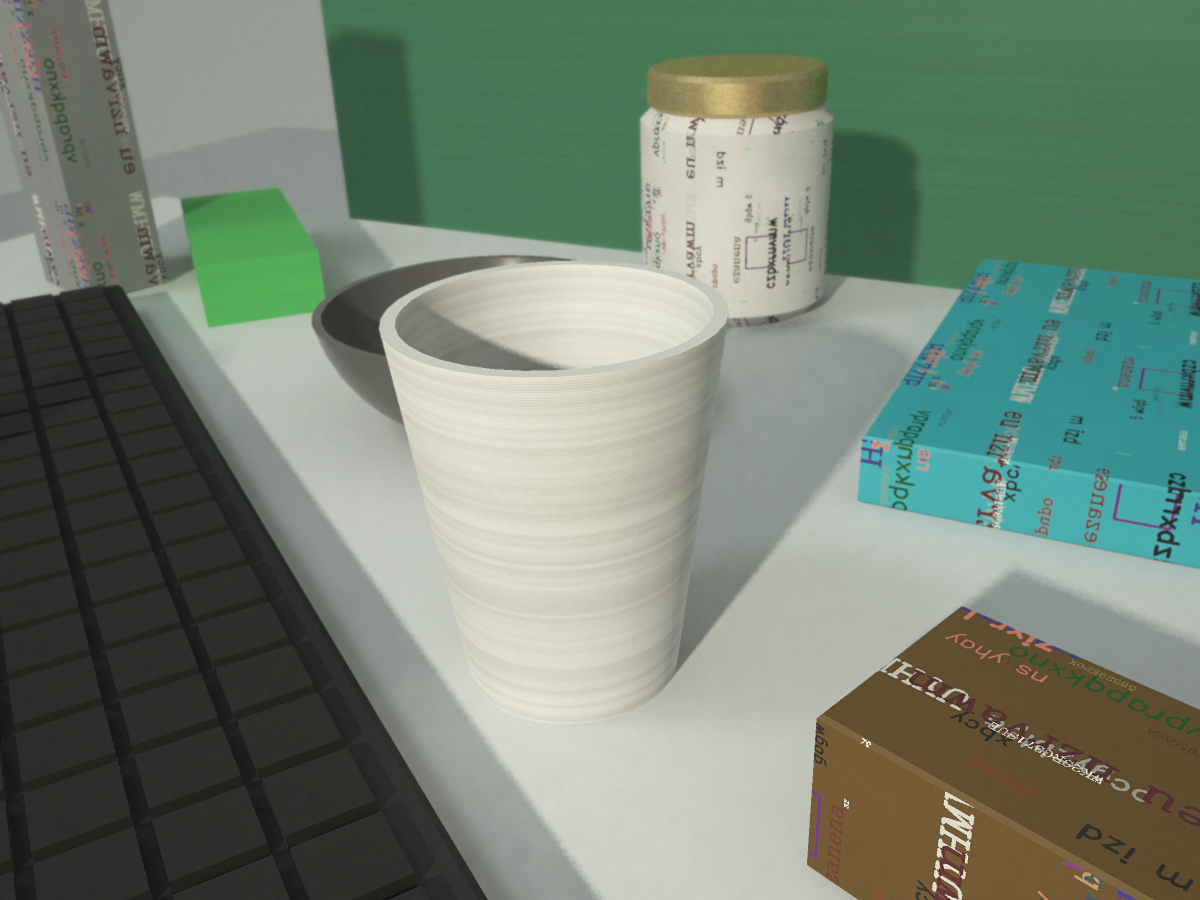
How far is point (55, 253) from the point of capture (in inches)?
20.51

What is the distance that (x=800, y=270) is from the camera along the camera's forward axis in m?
0.444

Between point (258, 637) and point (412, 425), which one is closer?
point (412, 425)

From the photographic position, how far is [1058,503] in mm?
291

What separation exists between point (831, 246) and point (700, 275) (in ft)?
0.935

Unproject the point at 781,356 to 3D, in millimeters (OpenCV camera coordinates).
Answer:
(69, -36, 422)

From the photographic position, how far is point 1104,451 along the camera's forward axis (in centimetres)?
29.6

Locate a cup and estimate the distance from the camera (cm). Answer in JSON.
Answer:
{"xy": [562, 470], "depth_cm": 20.1}

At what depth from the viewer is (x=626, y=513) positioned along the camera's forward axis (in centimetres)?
21.0

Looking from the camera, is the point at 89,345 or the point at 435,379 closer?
the point at 435,379

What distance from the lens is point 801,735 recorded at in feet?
0.758

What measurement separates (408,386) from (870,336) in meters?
0.274

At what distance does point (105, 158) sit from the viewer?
19.54 inches

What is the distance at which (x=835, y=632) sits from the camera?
26.3 cm

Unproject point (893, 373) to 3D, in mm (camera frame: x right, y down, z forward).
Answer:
(107, -28, 403)

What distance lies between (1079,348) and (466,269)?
0.215 m

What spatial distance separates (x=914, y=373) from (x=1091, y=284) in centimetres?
12.0

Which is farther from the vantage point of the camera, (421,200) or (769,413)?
(421,200)
